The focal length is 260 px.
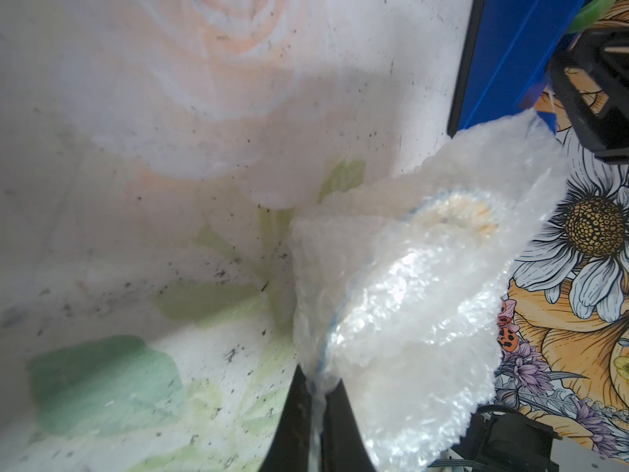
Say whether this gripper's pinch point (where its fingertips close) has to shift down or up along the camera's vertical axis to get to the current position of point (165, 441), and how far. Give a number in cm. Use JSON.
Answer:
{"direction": "down", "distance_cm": 2.4}

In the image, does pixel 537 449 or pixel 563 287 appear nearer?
pixel 537 449

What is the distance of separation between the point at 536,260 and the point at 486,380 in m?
0.555

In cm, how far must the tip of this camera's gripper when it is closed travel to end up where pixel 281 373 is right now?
5.1

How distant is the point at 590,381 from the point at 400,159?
71.0 centimetres

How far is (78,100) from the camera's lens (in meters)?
0.060

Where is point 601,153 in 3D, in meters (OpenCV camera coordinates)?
(0.226, -0.061, 0.202)

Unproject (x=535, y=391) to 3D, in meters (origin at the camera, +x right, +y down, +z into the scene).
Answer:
(0.514, 0.338, 0.611)

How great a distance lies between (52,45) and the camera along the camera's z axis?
0.055 m

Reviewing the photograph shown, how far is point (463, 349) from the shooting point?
0.139 m

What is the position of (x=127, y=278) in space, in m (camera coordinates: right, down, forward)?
(-0.054, 0.011, 0.078)

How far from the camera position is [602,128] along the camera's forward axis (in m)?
0.194

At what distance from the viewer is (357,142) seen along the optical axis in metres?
0.133

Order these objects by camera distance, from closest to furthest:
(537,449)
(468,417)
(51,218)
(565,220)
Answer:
(51,218)
(468,417)
(537,449)
(565,220)

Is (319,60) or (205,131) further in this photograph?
(319,60)

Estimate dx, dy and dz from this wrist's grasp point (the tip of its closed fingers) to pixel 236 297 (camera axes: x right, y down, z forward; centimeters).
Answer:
(-3.3, -2.5, 1.0)

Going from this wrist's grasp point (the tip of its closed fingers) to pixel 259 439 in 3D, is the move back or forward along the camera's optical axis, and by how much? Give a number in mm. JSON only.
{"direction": "forward", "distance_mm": 45}

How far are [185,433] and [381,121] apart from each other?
0.163m

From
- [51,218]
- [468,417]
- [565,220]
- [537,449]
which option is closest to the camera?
[51,218]

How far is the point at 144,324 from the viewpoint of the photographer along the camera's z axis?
0.278 ft

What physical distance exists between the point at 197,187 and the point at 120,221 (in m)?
0.022

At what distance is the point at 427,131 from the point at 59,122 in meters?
0.192

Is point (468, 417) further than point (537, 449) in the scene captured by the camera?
No

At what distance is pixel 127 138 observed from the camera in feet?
0.222

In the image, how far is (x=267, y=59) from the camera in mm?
87

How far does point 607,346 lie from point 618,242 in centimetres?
19.5

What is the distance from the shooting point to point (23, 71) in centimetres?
5.3
